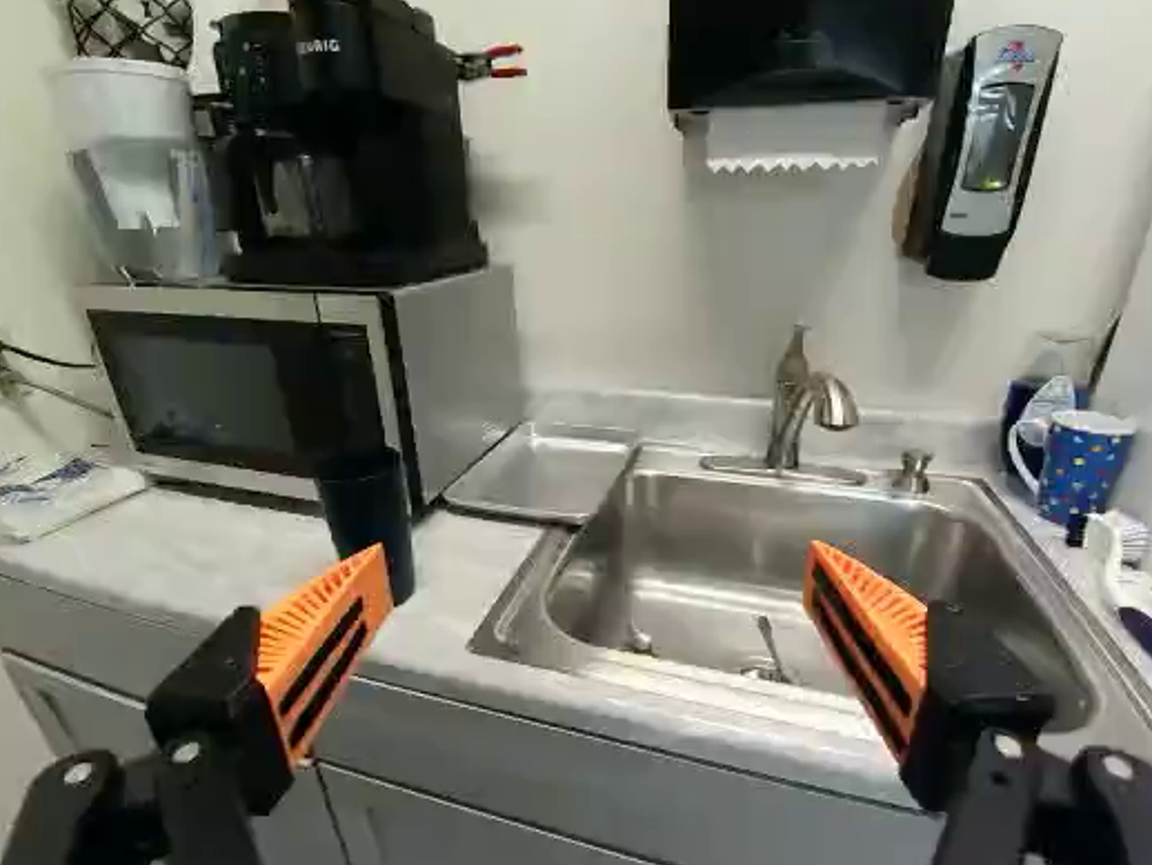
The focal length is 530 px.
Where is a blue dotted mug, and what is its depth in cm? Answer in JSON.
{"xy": [1081, 468], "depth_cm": 68.2}
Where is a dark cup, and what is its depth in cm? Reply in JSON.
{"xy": [370, 514], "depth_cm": 53.8}
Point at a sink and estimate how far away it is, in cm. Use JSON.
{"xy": [672, 668], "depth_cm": 50.8}
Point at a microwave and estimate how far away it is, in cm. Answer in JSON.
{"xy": [261, 383], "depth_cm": 69.0}
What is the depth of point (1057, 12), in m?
0.65
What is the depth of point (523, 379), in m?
1.06
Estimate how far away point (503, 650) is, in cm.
53.4
